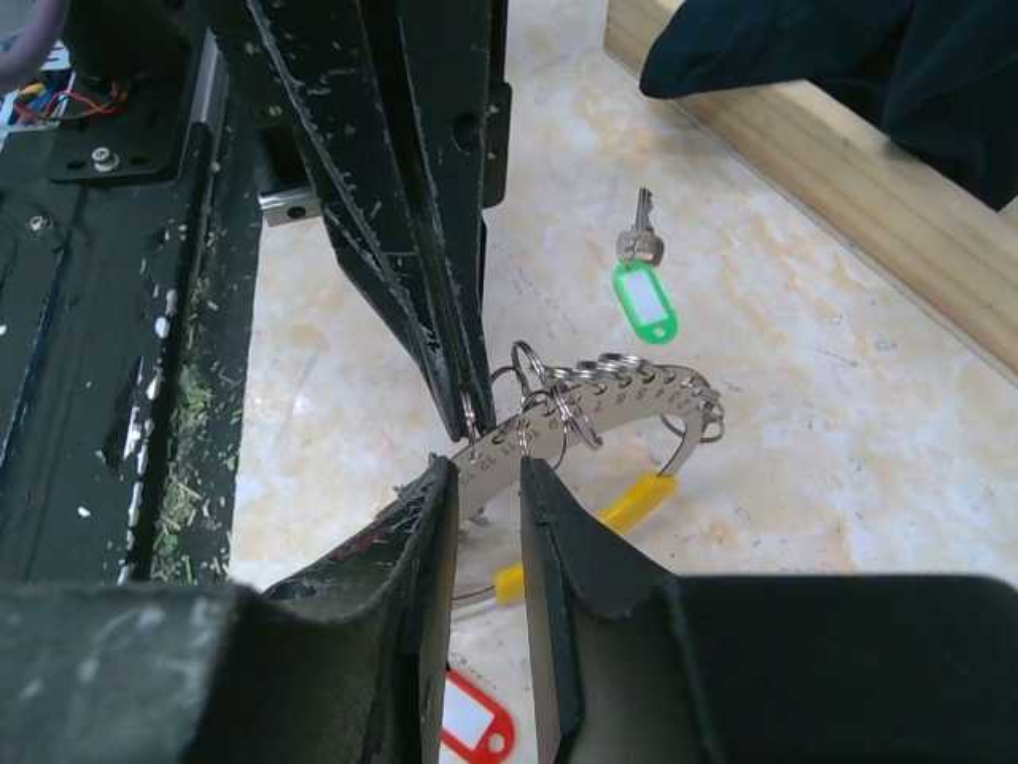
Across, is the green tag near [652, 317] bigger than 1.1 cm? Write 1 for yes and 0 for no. 1
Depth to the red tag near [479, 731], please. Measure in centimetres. around 23.1 cm
